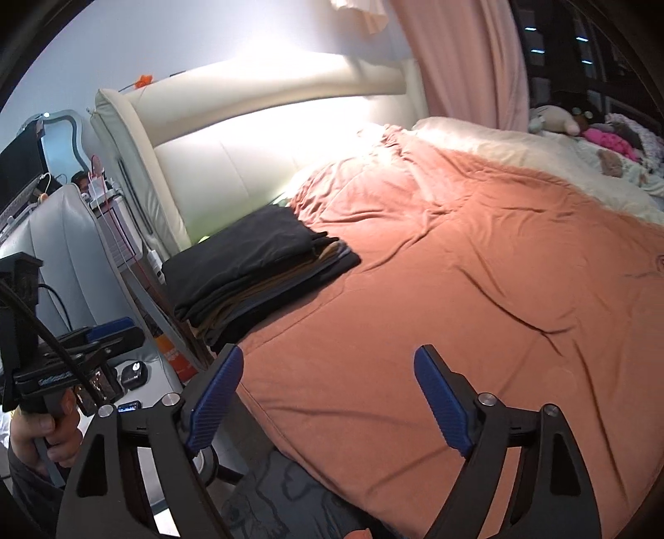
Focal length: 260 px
Range to the spot at (349,219)? I need it in inches. A rough figure will do. Number only. Answer: 22
Taking 70 inches as the threshold, is the cream headboard at (257,154) beyond it from the camera? Write 1 for yes and 0 for no. Answer: 0
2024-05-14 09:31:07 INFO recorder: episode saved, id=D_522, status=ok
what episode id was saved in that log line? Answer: the saved episode id is D_522.
For my depth test, please say which of the spot at (276,148) and the spot at (392,71) is the farther object. Answer: spot at (392,71)
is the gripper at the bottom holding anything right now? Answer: no, its jaws are open and there's nothing between them but the view of the bed.
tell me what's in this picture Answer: a bedroom seen from a gripper with blue pads, with a bed under a salmon-coloured cover, some dark fabric stacked on it, and a hand holding another black device on the left.
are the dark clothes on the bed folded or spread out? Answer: folded and stacked
Find the depth of the spot at (267,163). I need it in inches. A rough figure will do. Number only. Answer: 38
